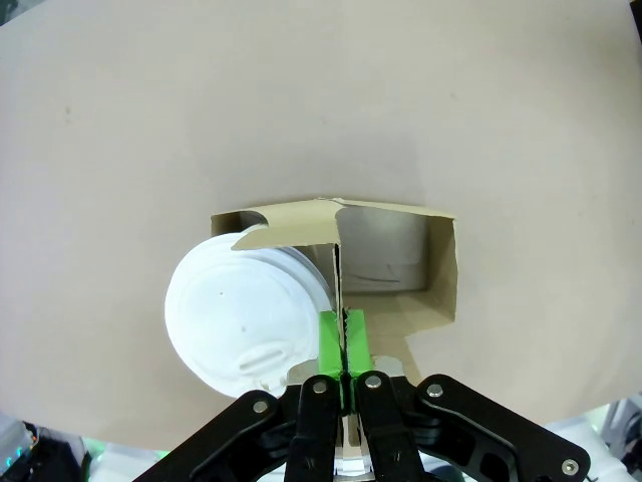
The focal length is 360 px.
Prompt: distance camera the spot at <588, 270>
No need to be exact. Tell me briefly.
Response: The spot at <588, 270> lies at roughly 34 cm from the camera.

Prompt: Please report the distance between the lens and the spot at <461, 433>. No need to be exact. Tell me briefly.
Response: Measured from the camera, the spot at <461, 433> is 9 cm away.

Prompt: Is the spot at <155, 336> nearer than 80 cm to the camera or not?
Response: Yes.

